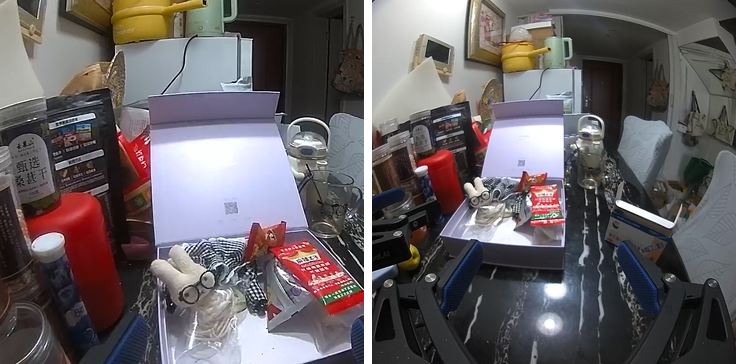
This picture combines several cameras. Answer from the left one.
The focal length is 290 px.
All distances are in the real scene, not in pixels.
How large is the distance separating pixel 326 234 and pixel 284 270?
0.676 feet

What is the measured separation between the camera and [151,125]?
503 millimetres

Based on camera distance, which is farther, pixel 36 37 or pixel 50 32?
pixel 50 32

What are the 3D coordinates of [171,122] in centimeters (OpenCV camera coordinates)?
(-2.0, -10.4, 50.6)

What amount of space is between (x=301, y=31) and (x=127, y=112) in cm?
354.6

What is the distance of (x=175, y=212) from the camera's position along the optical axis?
41.3 centimetres

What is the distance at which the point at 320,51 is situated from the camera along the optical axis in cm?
289.2

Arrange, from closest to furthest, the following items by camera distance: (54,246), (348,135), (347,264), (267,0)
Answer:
1. (54,246)
2. (347,264)
3. (348,135)
4. (267,0)

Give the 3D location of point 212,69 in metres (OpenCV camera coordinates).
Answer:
(0.096, -0.424, 1.030)

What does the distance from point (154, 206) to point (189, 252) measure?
0.118 m

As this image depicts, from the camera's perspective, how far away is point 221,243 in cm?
36.3

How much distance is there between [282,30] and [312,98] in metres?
1.163

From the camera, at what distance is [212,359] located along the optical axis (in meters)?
0.261

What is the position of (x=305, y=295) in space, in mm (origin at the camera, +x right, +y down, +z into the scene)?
(133, 123, 278)

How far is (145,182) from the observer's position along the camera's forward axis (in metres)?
0.439

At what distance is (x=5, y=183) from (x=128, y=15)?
3.071ft

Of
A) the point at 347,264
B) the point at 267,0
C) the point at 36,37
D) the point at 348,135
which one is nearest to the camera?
the point at 347,264

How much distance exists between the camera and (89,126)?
0.390 m

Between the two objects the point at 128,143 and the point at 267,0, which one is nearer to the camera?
the point at 128,143

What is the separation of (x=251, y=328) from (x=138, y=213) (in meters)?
0.239

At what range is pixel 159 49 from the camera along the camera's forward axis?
1004mm

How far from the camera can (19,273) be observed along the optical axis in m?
0.220

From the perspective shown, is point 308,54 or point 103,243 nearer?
point 103,243
